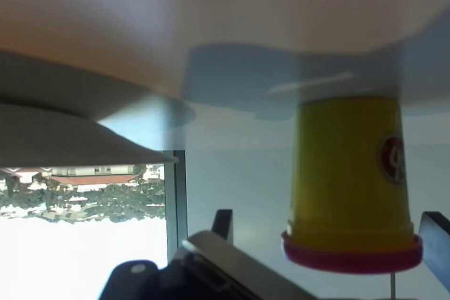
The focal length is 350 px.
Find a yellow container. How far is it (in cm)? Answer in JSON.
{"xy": [349, 235], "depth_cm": 11.9}
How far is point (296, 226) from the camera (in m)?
0.129
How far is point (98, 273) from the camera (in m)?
1.915
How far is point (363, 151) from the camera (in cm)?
12.0
